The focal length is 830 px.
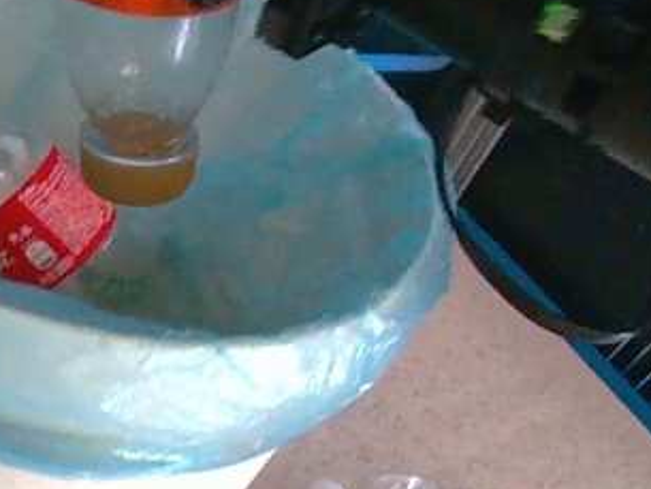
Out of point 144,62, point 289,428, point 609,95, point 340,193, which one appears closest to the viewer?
point 609,95

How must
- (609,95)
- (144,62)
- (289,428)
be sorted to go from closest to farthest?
(609,95) → (144,62) → (289,428)

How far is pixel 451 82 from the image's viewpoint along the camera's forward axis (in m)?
0.844

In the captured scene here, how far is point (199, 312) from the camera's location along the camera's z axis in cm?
42.3

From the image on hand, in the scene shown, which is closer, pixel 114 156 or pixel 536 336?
pixel 114 156

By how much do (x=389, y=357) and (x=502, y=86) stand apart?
0.115 m

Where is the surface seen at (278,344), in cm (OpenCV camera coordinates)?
(-1.3, 2.7, 22.8)

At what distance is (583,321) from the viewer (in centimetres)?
85.6

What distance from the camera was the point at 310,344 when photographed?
0.234 m

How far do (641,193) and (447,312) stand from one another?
0.685 feet

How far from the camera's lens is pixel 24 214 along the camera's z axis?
36.2cm

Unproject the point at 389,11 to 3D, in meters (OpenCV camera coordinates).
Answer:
(0.014, -0.052, 0.189)

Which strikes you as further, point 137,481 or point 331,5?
point 137,481

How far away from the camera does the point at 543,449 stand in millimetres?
697

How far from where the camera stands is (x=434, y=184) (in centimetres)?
32.3

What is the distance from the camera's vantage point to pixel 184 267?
0.427 m

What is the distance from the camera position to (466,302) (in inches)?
31.64

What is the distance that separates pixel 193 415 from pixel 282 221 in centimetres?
17.2

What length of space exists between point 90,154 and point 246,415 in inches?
3.84

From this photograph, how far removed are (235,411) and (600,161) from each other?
66.7 cm

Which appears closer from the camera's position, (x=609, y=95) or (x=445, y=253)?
(x=609, y=95)

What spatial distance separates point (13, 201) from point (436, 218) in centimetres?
18.7

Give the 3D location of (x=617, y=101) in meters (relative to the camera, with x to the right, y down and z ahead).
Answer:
(0.055, -0.027, 0.167)
